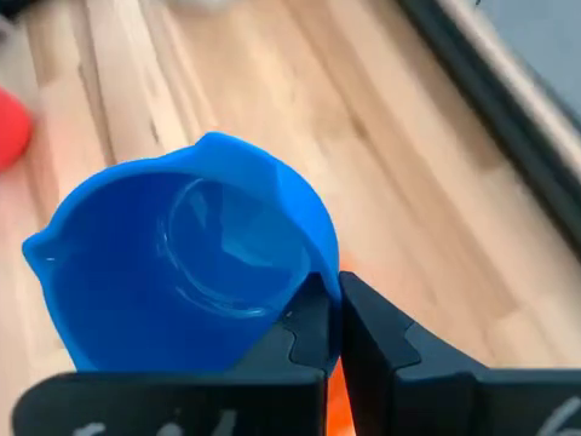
Please tell me the depth of the point at (187, 305) as seen from the camera. Use millimeters. A rough figure will do.
Answer: 136 mm from the camera.
Please tell me the depth of the point at (320, 230) as seen from the camera. Use millimeters. A rough figure will do.
Answer: 99 mm from the camera.
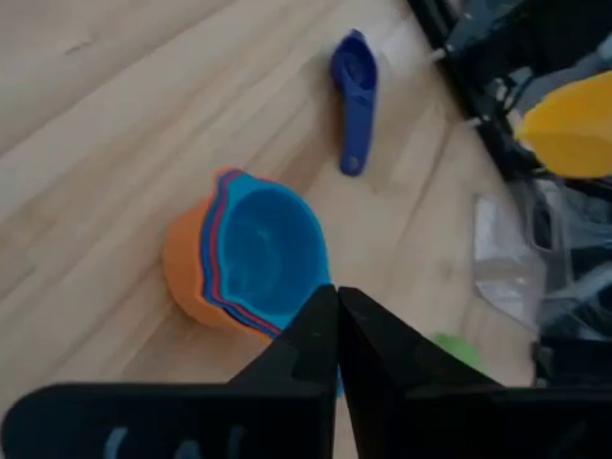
Please tell me the depth of the point at (370, 135) as seen from the camera. Use millimeters. A rough figure will do.
Answer: 378 mm from the camera.
Please tell me the depth of the point at (241, 231) as seen from the camera. Use millimeters. A rough figure will do.
Answer: 244 mm from the camera.
